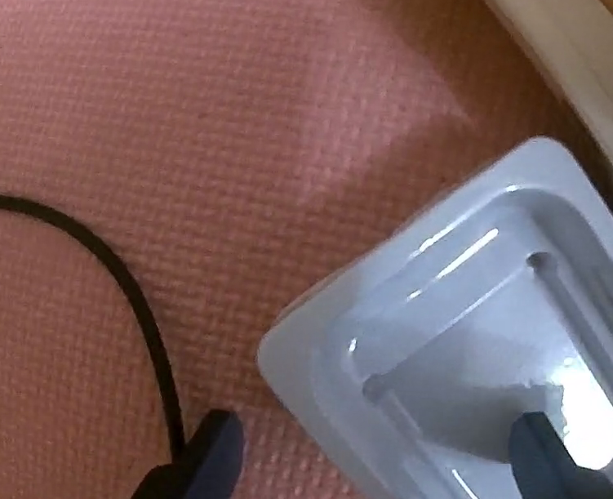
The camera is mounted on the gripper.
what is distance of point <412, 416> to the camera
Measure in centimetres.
Roughly 11.0 centimetres.
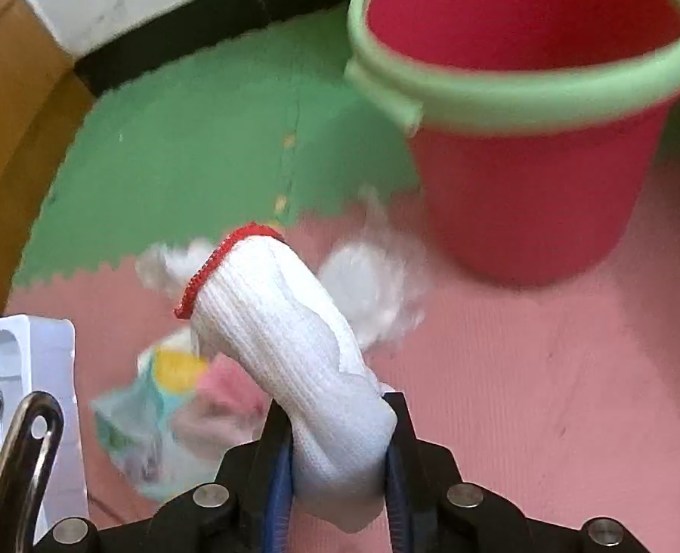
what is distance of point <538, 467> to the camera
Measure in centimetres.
Roughly 34.0 centimetres.
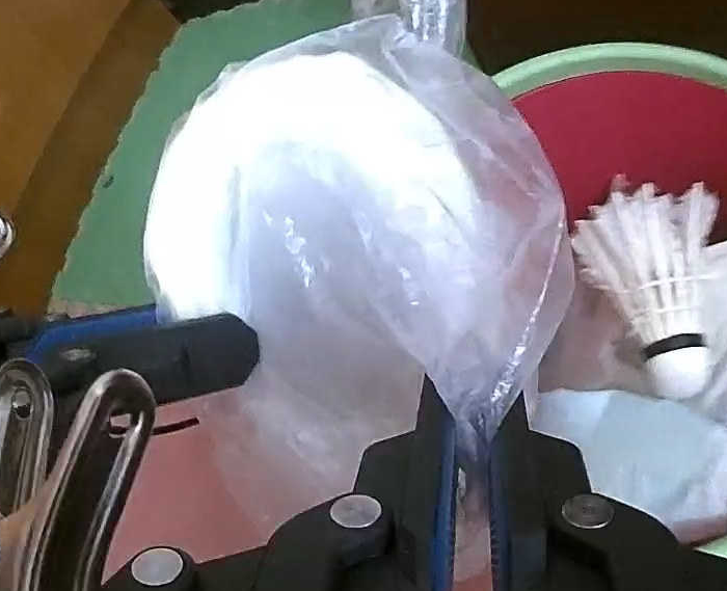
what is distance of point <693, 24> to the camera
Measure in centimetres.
Roughly 38.9 centimetres.
